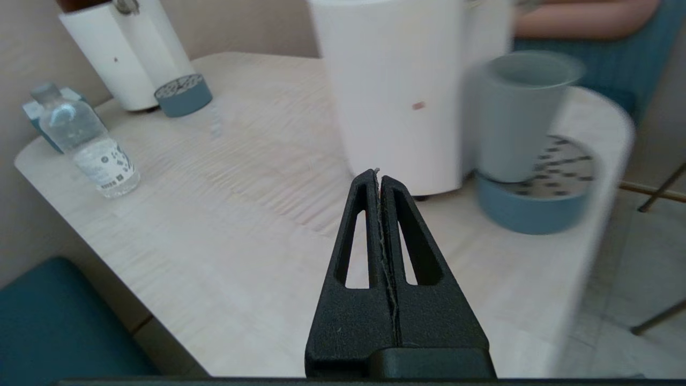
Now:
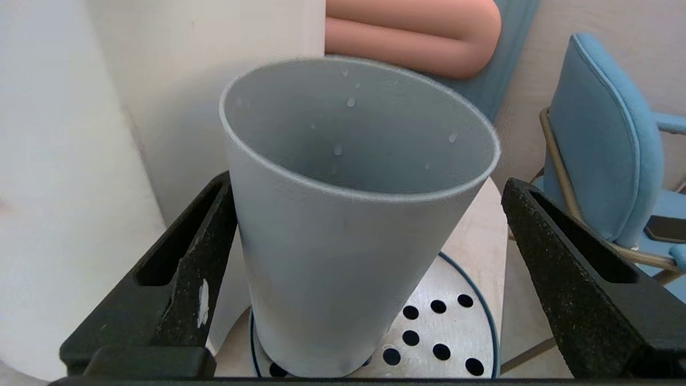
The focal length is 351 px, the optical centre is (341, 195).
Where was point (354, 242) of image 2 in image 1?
[530, 100]
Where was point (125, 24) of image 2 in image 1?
[458, 50]
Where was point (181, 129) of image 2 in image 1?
[463, 81]
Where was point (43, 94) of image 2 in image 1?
[434, 73]
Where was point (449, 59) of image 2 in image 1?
[602, 23]
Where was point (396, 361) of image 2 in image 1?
[545, 177]
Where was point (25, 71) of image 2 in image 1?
[433, 67]
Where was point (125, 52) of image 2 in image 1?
[456, 58]
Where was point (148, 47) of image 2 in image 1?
[461, 56]
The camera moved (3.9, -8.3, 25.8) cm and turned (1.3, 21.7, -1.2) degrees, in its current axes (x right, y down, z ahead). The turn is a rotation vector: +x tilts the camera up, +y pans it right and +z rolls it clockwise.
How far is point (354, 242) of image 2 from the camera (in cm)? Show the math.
In image 1: (530, 100)
Lens distortion: small
Without the rotation = (530, 100) rotated by (-1.3, -21.7, 1.2) degrees = (383, 121)
Disparity in y = 121 - 242 = -121 px
Pixels from centre = 121 - 195 = -74 px
Depth = (focal length * move down - pixels from centre * move ahead) / disparity = (351 * (-8.3) - (-74) * 25.8) / (-121) = (-2913.3 - (-1909.2)) / (-121) = -1004.1 / (-121) = 8.3 cm
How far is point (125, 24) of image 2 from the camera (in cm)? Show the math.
In image 1: (458, 50)
Lens distortion: small
Without the rotation = (458, 50) rotated by (-1.3, -21.7, 1.2) degrees = (323, 67)
Disparity in x = 323 - 125 = 198 px
Pixels from centre = 323 - 341 = -18 px
Depth = (focal length * move right - pixels from centre * move ahead) / disparity = (351 * 3.9 - (-18) * 25.8) / 198 = (1368.9 - (-464.4)) / 198 = 1833.3 / 198 = 9.3 cm
